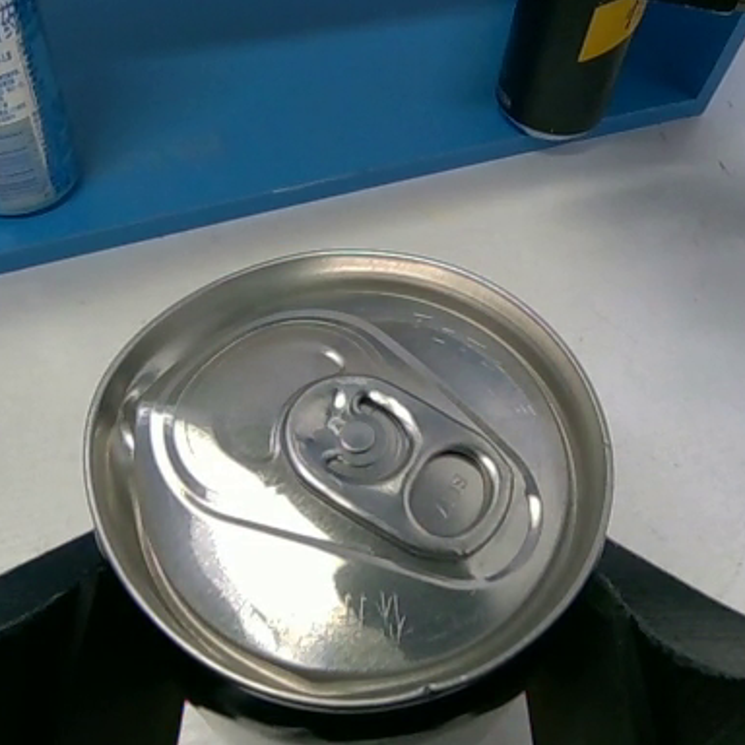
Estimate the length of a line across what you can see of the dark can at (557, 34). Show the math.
Real size ≈ 5.4 cm
Opposite edges: (512, 17), (623, 59)
Size in the image = √((623 - 512)² + (59 - 17)²) = 119 px
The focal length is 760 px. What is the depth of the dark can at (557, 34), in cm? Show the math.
Distance = focal length · real size / size in the image = 760 · 5.4 / 119 = 34.5 cm
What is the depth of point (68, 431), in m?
0.281
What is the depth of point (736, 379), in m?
0.340
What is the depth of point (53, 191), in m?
0.315
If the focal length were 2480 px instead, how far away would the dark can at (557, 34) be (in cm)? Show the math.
Distance = focal length · real size / size in the image = 2480 · 5.4 / 119 = 112.5 cm
